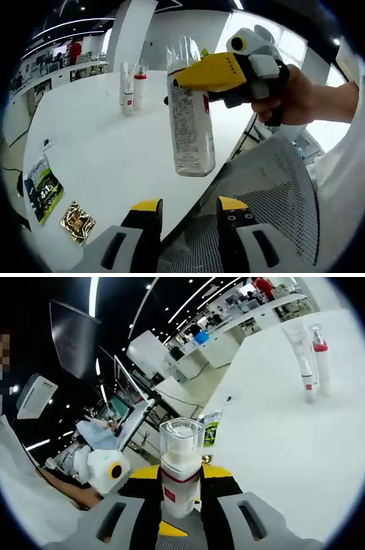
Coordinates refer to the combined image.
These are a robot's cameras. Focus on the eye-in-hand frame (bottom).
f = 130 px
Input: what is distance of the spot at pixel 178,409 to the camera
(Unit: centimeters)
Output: The spot at pixel 178,409 sits about 207.5 cm away.
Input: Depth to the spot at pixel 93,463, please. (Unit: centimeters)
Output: About 13.0 cm from the camera.
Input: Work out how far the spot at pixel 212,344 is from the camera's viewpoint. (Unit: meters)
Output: Its depth is about 2.372 m.
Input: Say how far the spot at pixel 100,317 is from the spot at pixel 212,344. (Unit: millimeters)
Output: The distance is about 2654 mm.
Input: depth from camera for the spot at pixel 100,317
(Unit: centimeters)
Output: Looks like 175.7 cm.
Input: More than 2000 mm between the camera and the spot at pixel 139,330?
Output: Yes.
